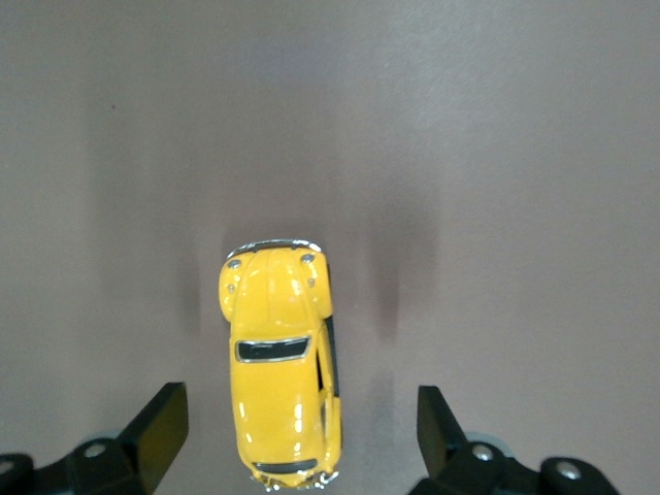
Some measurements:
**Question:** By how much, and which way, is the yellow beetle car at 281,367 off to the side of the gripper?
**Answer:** 0.9 cm left

